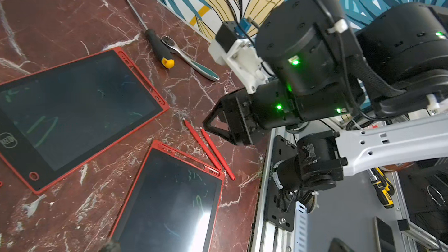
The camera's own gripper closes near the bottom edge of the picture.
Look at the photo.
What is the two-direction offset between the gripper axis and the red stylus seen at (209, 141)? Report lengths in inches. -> Move the gripper 1.1 inches to the left and 4.7 inches down.
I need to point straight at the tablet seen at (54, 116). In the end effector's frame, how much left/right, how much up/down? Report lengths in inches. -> Aligning the claw with the tablet seen at (54, 116) in the end effector's frame takes 9.3 inches to the left and 1.1 inches down.
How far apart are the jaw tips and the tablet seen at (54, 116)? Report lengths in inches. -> Looks like 12.4 inches.
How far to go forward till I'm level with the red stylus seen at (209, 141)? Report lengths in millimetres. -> I'd say 297 millimetres.
